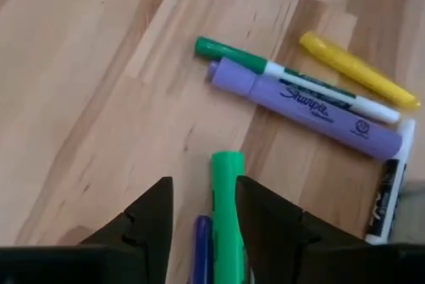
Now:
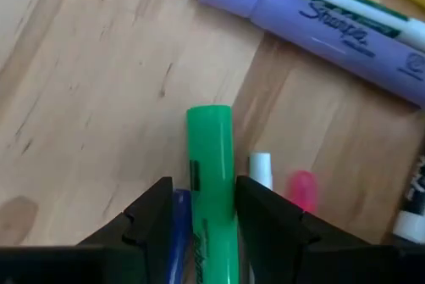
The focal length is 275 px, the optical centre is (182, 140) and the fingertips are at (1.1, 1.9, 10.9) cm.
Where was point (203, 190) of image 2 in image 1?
[217, 211]
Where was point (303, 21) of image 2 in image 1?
[283, 99]
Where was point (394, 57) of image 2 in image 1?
[347, 122]
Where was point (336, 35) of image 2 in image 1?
[306, 108]
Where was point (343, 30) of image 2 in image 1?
[310, 105]
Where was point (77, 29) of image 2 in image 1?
[124, 104]
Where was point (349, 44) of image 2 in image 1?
[315, 114]
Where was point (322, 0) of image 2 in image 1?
[295, 84]
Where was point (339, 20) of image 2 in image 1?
[308, 99]
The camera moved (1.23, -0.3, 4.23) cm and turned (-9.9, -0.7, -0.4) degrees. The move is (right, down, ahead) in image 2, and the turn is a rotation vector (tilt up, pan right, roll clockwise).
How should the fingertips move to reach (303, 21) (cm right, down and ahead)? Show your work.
In image 1: (283, 99)
Lens distortion: small
With the camera's turn undone = (283, 99) rotated by (9.9, 0.7, 0.4) degrees = (292, 49)
Disparity in y = 49 − 21 = 28 px
Pixels from centre = 49 − 140 = -91 px
Depth = (focal length × move down − pixels from centre × move ahead) ÷ disparity = (275 × (-0.3) − (-91) × 4.23) ÷ 28 = (-82.5 − (-384.93)) ÷ 28 = 302.43 ÷ 28 = 10.8 cm
Right of the camera = (x − centre x) × depth ÷ focal length = (303 − 182) × 10.8 ÷ 275 = 4.8 cm
Down from the camera = (y − centre y) × depth ÷ focal length = (21 − 140) × 10.8 ÷ 275 = -4.7 cm
From the fingertips = (right, down, depth) − fingertips = (4.8, -4.7, 10.8) − (1.1, 1.9, 10.9) = (3.7, -6.6, -0.1) cm
Between the fingers? no
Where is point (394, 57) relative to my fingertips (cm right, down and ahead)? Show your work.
In image 1: (347, 122)
Lens distortion: small
With the camera's turn undone = (347, 122) rotated by (9.9, 0.7, 0.4) degrees = (356, 74)
Disparity in x = 356 − 394 = -38 px
Pixels from centre = 356 − 182 = 174 px
Depth = (focal length × move right − pixels from centre × move ahead) ÷ disparity = (275 × 1.23 − 174 × 4.23) ÷ (-38) = (338.25 − 736.02) ÷ (-38) = -397.77 ÷ (-38) = 10.5 cm
Right of the camera = (x − centre x) × depth ÷ focal length = (394 − 182) × 10.5 ÷ 275 = 8.1 cm
Down from the camera = (y − centre y) × depth ÷ focal length = (57 − 140) × 10.5 ÷ 275 = -3.2 cm
From the fingertips = (right, down, depth) − fingertips = (8.1, -3.2, 10.5) − (1.1, 1.9, 10.9) = (7.0, -5.1, -0.4) cm
Between the fingers? no
